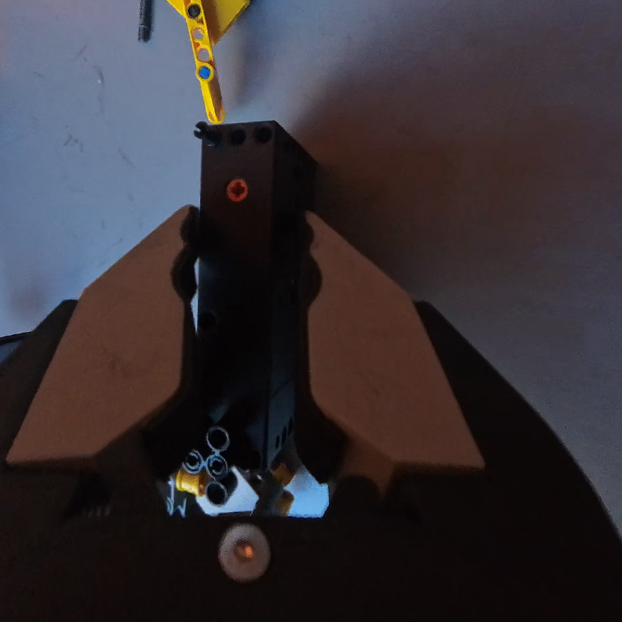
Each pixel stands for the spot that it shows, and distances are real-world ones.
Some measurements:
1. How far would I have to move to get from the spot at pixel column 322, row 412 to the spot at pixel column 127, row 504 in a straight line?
32 millimeters
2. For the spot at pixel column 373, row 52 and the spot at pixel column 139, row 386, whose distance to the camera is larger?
The spot at pixel column 373, row 52
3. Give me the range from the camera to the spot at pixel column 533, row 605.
55 millimeters
